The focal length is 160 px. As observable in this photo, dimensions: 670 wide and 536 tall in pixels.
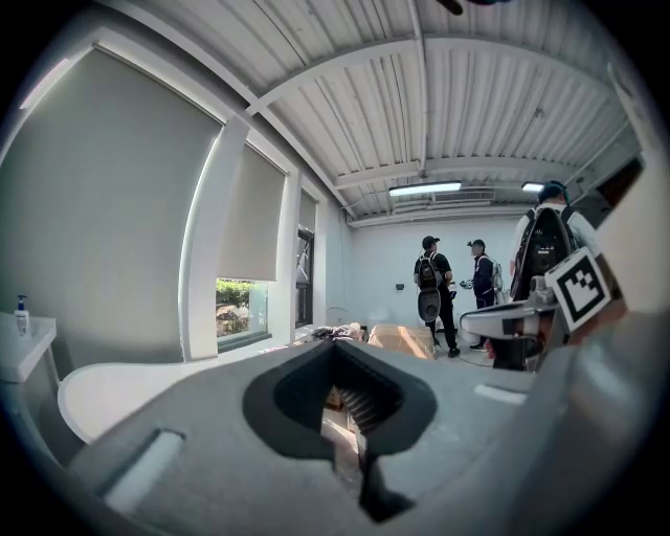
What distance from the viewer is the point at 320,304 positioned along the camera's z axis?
96.65 inches

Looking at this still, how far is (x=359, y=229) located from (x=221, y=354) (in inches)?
145.78

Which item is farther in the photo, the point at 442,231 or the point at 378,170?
the point at 442,231

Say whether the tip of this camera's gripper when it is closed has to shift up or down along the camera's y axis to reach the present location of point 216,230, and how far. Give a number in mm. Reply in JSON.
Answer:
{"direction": "up", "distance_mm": 293}

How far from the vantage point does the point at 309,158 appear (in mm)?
1839

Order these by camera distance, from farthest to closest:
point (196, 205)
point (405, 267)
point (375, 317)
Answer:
point (405, 267)
point (375, 317)
point (196, 205)

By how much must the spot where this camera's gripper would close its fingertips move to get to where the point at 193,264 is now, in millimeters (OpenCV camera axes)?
(-923, -48, 713)

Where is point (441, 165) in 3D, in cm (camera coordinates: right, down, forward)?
(155.1, -142.1, 181.8)

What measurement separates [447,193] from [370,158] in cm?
168.0

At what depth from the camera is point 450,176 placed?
216.4 cm

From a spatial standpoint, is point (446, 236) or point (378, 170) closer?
point (378, 170)

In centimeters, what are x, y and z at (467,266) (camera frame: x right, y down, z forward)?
(289.6, 6.4, 284.4)

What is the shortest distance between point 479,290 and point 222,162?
353.2 centimetres

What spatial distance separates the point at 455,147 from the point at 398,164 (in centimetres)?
88.8

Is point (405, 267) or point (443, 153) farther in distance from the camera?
point (405, 267)

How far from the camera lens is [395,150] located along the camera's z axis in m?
1.849

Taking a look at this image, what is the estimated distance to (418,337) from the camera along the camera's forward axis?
1150mm

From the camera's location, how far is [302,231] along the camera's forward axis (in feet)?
7.823

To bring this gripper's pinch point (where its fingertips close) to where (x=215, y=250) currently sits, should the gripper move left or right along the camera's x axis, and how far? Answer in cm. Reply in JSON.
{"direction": "left", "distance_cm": 86.3}

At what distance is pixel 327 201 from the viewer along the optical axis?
8.761 ft

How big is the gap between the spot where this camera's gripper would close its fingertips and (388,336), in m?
1.363

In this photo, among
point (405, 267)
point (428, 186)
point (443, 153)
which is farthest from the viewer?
point (405, 267)

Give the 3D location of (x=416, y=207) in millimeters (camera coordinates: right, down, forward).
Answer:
(1744, -1192, 3050)

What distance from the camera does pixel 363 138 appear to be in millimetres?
1715

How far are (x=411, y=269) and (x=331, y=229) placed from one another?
2031 millimetres

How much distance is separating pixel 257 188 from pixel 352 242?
272.4 centimetres

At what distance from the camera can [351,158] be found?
2.088 m
